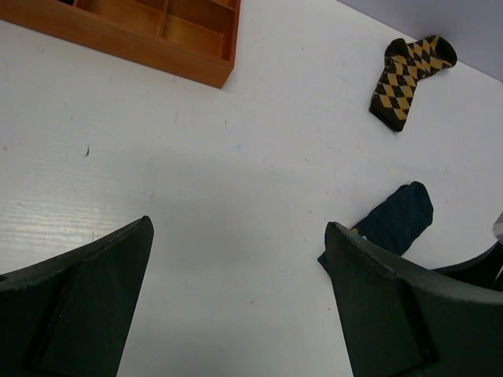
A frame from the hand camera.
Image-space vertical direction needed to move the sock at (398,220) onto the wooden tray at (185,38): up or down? up
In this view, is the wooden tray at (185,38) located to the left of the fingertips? yes
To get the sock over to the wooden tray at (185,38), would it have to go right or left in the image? left
